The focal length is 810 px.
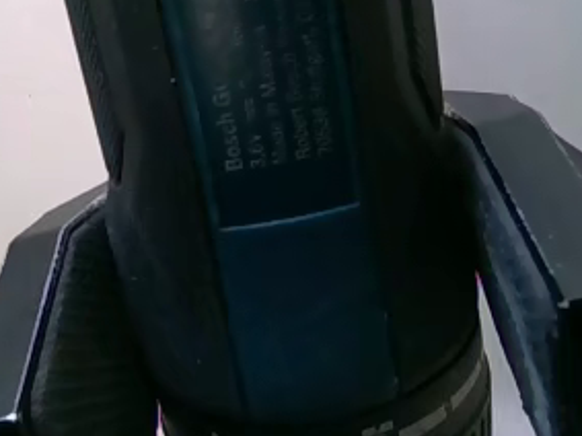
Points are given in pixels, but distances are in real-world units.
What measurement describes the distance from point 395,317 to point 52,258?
32 millimetres

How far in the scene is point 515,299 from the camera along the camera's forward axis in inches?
2.74

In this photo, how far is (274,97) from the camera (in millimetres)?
66

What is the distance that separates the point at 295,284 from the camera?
0.237 ft

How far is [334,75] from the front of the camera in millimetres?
66

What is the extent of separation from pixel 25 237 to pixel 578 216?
0.051 m

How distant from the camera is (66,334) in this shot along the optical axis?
0.070 meters

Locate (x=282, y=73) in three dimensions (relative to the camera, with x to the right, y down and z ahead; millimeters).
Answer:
(-1, -12, 65)

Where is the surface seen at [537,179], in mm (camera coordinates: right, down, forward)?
(21, -3, 70)

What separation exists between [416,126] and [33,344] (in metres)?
0.037

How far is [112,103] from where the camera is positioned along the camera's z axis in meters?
0.069

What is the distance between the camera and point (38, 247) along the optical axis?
77 millimetres

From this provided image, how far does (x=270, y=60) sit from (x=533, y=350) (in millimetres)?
31

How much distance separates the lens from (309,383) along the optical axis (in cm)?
7.6

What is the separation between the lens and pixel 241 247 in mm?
70

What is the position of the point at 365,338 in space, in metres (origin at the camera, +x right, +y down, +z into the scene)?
(0.006, 0.011, 0.075)

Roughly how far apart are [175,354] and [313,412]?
0.014m
